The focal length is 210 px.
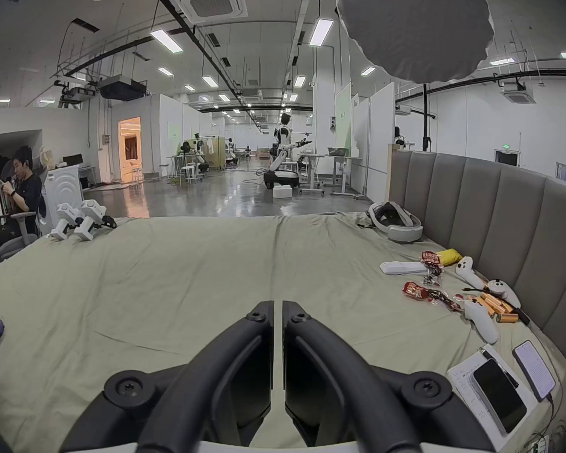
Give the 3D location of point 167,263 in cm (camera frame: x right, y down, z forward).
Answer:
(-34.9, 11.6, 56.6)

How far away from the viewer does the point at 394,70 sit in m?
0.829

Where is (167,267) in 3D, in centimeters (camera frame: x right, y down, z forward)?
(-33.9, 12.4, 54.6)

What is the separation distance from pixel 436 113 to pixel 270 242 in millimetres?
9293

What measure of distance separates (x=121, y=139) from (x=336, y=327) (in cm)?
830.3

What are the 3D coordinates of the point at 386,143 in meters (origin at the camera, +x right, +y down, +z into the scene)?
(1.389, -1.090, 2.430)

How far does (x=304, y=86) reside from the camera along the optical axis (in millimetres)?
6255

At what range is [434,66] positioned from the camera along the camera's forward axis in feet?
2.235

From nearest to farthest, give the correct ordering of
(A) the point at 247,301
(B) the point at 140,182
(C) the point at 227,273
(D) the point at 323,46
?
(A) the point at 247,301 < (C) the point at 227,273 < (D) the point at 323,46 < (B) the point at 140,182

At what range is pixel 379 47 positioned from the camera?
2.462 feet

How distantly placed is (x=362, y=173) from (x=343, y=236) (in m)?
3.128

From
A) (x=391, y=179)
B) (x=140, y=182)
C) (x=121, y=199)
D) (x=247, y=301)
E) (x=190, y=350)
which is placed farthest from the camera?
(x=140, y=182)

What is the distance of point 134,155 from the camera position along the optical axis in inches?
230.10

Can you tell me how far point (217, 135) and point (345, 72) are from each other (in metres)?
4.668

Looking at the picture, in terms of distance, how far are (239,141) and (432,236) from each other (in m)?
7.051

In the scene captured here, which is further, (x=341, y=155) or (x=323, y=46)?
(x=323, y=46)

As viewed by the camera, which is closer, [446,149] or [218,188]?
[218,188]

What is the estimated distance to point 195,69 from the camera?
18.201ft

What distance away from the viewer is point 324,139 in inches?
213.00

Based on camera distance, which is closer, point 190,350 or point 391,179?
point 190,350

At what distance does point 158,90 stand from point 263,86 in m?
3.900

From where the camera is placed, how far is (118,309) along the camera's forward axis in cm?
35.2

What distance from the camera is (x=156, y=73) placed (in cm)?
502.6
